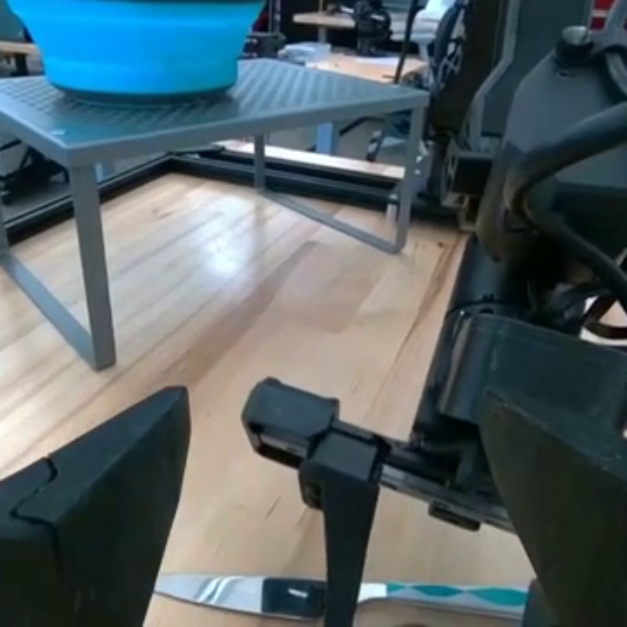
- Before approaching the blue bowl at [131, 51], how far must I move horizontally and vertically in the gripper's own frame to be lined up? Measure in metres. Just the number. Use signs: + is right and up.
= [-0.110, 0.093]
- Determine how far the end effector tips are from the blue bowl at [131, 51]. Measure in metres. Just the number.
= 0.325
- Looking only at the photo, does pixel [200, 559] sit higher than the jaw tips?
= no
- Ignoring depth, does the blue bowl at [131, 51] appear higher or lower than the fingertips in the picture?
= higher
